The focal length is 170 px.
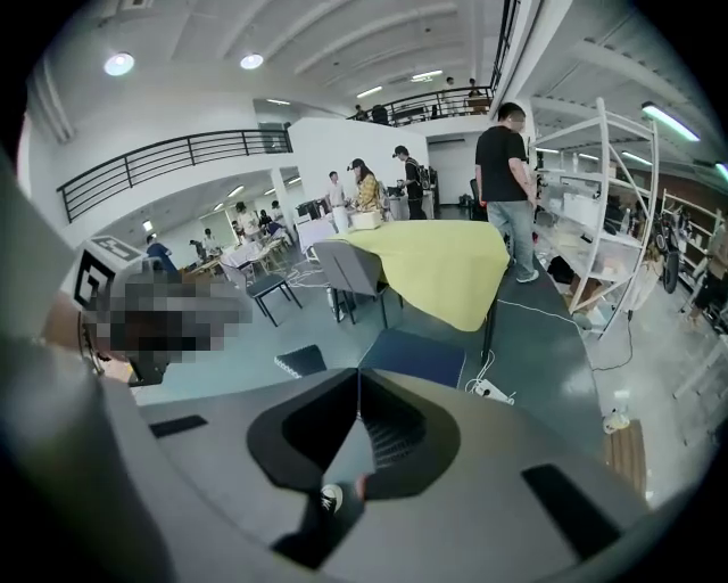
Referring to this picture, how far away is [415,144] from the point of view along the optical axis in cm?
306.8

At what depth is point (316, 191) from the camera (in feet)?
16.482

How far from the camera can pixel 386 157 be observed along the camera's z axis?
11.507 feet

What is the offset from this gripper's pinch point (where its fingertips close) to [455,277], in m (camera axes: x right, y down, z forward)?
(0.454, -0.084, 0.643)

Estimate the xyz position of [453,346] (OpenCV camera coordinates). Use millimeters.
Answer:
(393, 268, 654)

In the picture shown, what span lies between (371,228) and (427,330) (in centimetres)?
92.9

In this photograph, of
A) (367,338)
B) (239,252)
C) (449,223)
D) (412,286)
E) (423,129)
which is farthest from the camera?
(423,129)

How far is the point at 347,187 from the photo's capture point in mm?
4433

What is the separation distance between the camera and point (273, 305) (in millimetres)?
2098

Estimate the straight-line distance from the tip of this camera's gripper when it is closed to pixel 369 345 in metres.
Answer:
1.261

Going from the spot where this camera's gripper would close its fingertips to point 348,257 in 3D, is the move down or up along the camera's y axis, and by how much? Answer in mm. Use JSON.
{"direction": "up", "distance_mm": 195}

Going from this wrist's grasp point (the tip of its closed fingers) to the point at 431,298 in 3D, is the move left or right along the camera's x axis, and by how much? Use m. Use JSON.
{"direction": "right", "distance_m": 0.388}

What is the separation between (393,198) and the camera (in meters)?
3.572

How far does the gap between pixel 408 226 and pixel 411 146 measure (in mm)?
3332

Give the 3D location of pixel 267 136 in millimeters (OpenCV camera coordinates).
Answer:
(-2874, -4567, 3918)

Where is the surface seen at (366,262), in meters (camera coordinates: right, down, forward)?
(0.032, -0.117, 0.926)

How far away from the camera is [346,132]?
11.637ft

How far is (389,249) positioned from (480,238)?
0.506m

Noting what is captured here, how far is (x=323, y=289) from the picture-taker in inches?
85.81

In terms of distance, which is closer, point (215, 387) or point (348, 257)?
point (348, 257)

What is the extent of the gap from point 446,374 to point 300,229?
2657 mm

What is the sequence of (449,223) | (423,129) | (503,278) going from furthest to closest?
1. (423,129)
2. (503,278)
3. (449,223)

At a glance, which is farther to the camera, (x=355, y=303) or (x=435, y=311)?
(x=355, y=303)

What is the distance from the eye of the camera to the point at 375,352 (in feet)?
2.405

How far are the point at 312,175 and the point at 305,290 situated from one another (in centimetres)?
434.5

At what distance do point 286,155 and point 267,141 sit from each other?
2.368 ft

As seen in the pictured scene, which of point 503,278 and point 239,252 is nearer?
point 503,278
